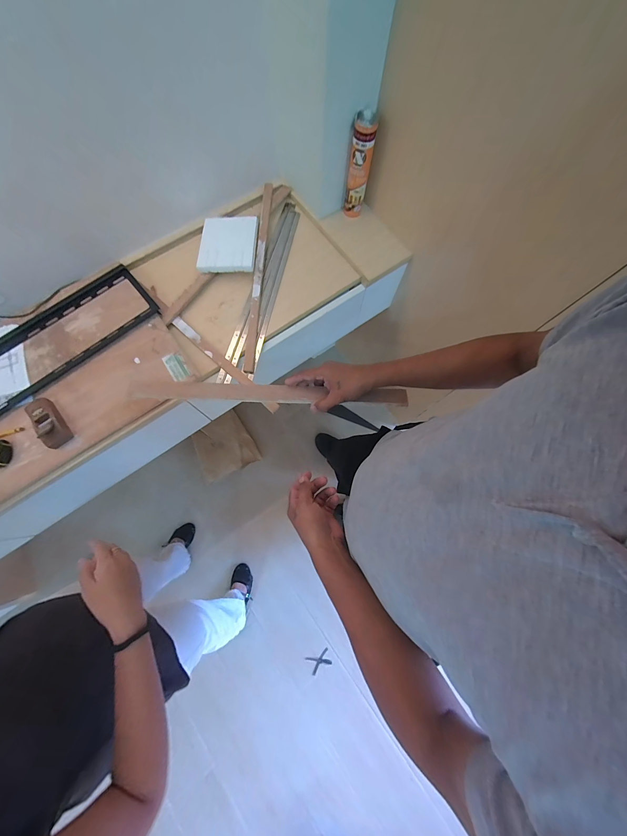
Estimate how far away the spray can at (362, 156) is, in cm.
71.5
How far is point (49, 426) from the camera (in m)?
0.610
